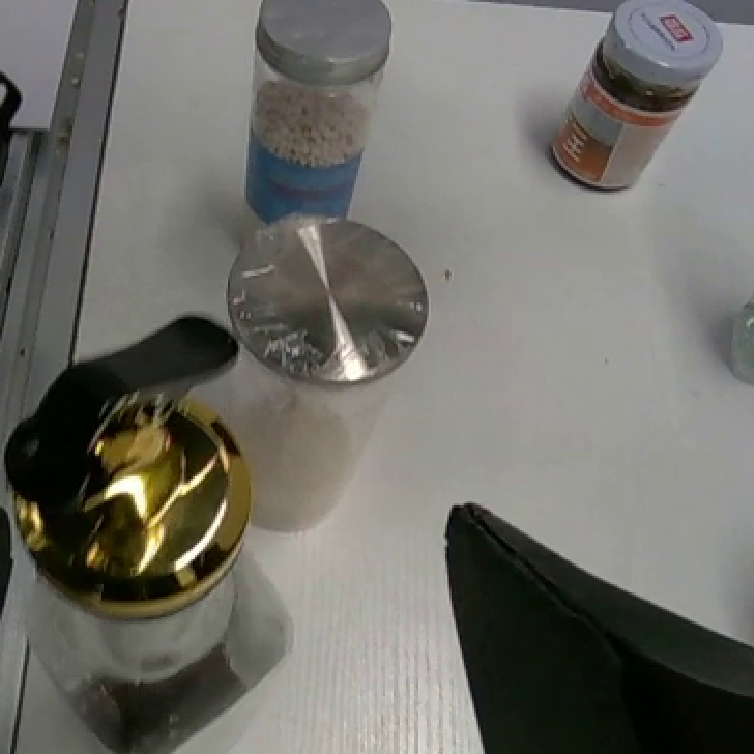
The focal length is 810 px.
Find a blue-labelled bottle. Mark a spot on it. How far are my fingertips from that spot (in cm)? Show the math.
Where the fingertips would meet: pixel (227, 521), depth: about 14.9 cm
Blue-labelled bottle: pixel (324, 25), depth: about 34.5 cm
Ahead = object depth - fingertip depth = 34.5 - 14.9 = 19.6 cm
Right of the fingertips: about 3.3 cm
Down from the fingertips: about -19.0 cm
Total distance = sqrt(ahead^2 + right^2 + down^2) = sqrt(19.6^2 + 3.3^2 + (-19.0)^2) = 27.5 cm
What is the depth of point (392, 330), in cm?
27.1
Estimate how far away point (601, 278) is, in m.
0.480
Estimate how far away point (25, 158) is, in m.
0.496
